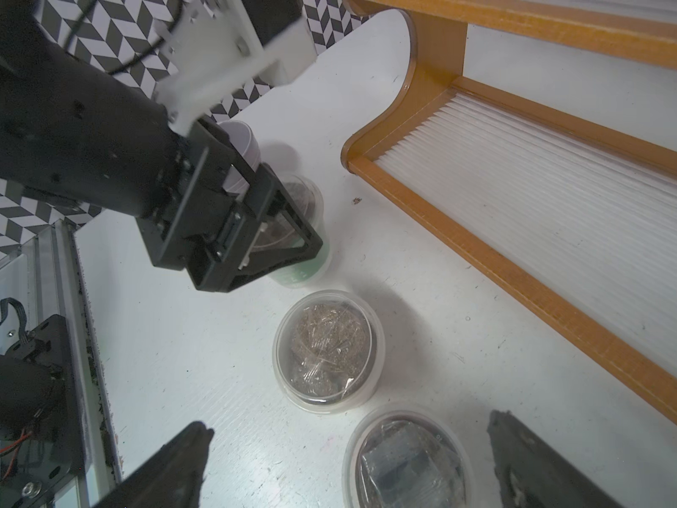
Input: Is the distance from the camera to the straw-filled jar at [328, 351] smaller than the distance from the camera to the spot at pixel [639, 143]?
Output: yes
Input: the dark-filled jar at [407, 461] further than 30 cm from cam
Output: no
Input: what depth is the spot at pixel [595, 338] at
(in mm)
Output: Roughly 185 mm.
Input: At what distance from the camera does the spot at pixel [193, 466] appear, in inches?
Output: Depth: 3.3 in.
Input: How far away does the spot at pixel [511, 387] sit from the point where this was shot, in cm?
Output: I'd say 20.1 cm.
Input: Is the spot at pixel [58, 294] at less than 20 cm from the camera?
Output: no
